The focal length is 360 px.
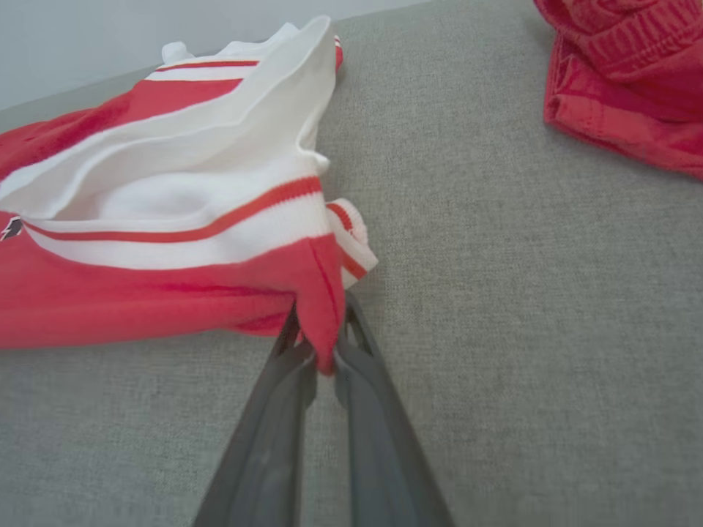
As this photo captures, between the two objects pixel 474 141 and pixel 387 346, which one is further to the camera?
pixel 474 141

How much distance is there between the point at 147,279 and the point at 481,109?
17.7 centimetres

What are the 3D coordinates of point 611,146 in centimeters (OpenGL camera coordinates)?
(10.8, 4.9, -15.1)

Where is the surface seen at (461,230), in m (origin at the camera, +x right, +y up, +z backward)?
(0.045, 0.013, -0.151)

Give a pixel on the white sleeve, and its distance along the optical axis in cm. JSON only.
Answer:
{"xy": [176, 182], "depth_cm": 12.6}

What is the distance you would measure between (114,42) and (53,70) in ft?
0.43

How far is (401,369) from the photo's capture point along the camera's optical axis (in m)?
0.13

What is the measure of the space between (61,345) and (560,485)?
20.2cm

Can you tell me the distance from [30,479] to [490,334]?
19.3cm

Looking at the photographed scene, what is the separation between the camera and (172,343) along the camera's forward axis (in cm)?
15.0

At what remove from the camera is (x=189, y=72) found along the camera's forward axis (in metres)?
0.23

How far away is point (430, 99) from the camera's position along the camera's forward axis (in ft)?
0.66

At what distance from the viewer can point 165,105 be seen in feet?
0.73

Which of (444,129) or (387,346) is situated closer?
(387,346)

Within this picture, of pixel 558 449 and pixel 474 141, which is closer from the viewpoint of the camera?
pixel 558 449

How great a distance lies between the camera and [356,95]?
8.50 inches

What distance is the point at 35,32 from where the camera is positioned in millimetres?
478

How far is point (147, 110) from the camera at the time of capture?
0.23m
